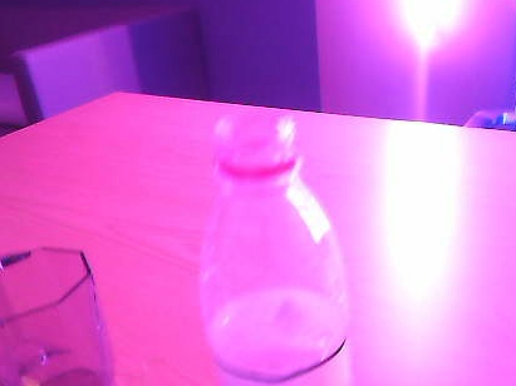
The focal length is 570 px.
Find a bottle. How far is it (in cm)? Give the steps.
Pixel: (273, 293)
Edges: (206, 325), (347, 308)
Span in pixels = √((347 − 206)² + (325 − 308)²) = 142 px
Actual span ≈ 6.0 cm
Depth = focal length × actual span / span in pixels = 570 × 6.0 / 142 = 24.1 cm
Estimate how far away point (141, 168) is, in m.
0.78
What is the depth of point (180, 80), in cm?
224.8
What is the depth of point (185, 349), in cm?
44.6
